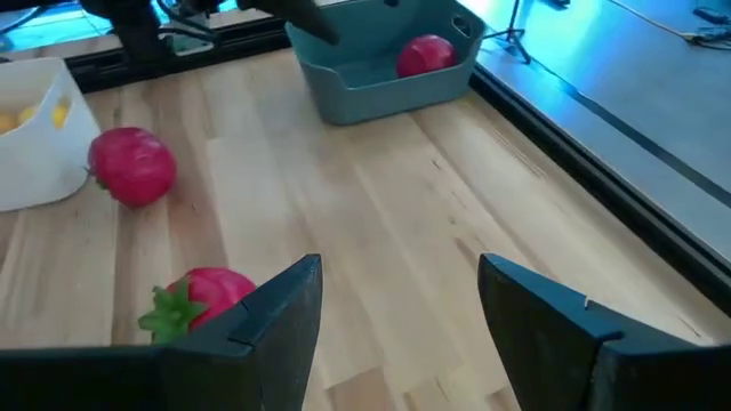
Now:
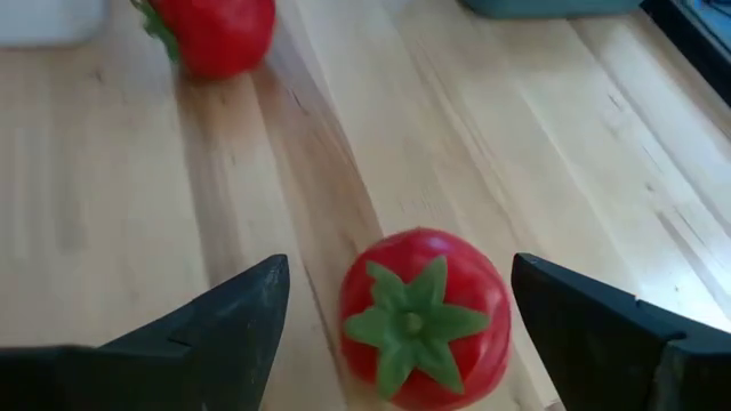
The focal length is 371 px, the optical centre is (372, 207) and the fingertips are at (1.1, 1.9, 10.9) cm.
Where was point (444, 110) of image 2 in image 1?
[294, 194]
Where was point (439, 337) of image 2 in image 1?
[186, 321]
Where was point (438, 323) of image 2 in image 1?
[186, 313]
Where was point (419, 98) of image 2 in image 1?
[276, 190]
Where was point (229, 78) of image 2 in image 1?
[147, 202]
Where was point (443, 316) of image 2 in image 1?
[188, 309]
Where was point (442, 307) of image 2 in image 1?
[188, 304]
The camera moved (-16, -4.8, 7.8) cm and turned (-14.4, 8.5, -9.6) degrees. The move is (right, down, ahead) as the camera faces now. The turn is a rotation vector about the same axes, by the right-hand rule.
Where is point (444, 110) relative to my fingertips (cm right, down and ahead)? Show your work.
Same point in image 1: (294, 194)
Lens distortion: small
With the camera's turn undone = (294, 194) rotated by (14.4, -8.5, 9.6) degrees = (241, 76)
Shift in x = 241 - 444 = -203 px
Pixels from centre = 241 - 372 = -131 px
Depth = (focal length · move right - pixels from centre · move ahead) / shift = (371 · (-16) - (-131) · 7.8) / (-203) = (-5936 - (-1021.8)) / (-203) = -4914.2 / (-203) = 24.2 cm
Right of the camera = (x - centre x) · depth / focal length = (444 - 372) · 24.2 / 371 = 4.7 cm
Down from the camera = (y - centre y) · depth / focal length = (110 - 207) · 24.2 / 371 = -6.3 cm
From the fingertips = (right, down, depth) - fingertips = (4.7, -6.3, 24.2) - (1.1, 1.9, 10.9) = (3.6, -8.2, 13.3) cm
If I closed now, would that point be between the fingertips? no
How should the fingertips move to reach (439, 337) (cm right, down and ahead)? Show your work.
Same point in image 1: (186, 321)
Lens distortion: small
With the camera's turn undone = (186, 321) rotated by (14.4, -8.5, 9.6) degrees = (109, 192)
Shift in x = 109 - 439 = -330 px
Pixels from centre = 109 - 372 = -263 px
Depth = (focal length · move right - pixels from centre · move ahead) / shift = (371 · (-16) - (-263) · 7.8) / (-330) = (-5936 - (-2051.4)) / (-330) = -3884.6 / (-330) = 11.8 cm
Right of the camera = (x - centre x) · depth / focal length = (439 - 372) · 11.8 / 371 = 2.1 cm
Down from the camera = (y - centre y) · depth / focal length = (337 - 207) · 11.8 / 371 = 4.1 cm
From the fingertips = (right, down, depth) - fingertips = (2.1, 4.1, 11.8) - (1.1, 1.9, 10.9) = (1.0, 2.2, 0.9) cm
If I closed now, would that point be between the fingertips? no
